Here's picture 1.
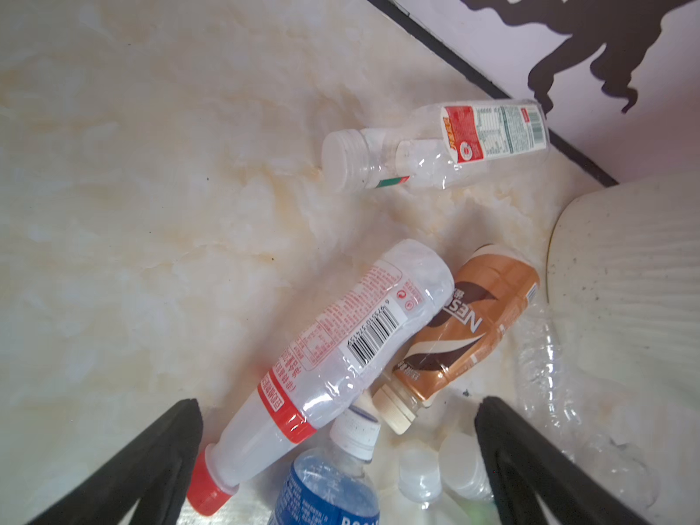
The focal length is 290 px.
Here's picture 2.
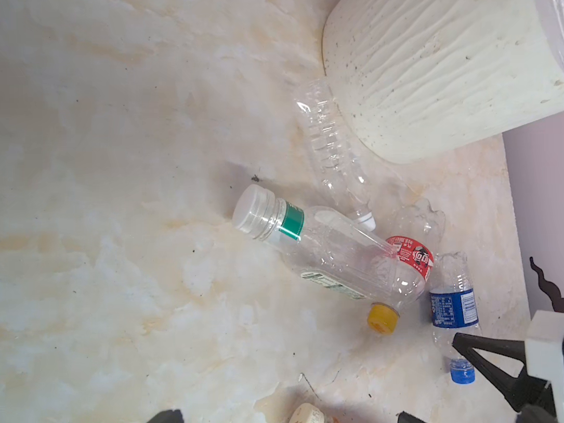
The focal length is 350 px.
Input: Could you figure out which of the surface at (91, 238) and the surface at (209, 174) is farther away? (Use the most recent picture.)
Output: surface at (209, 174)
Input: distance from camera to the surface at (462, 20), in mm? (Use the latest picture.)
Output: 274
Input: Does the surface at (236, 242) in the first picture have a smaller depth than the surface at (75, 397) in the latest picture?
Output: Yes.
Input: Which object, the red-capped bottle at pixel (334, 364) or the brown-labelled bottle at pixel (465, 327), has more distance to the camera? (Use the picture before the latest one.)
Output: brown-labelled bottle
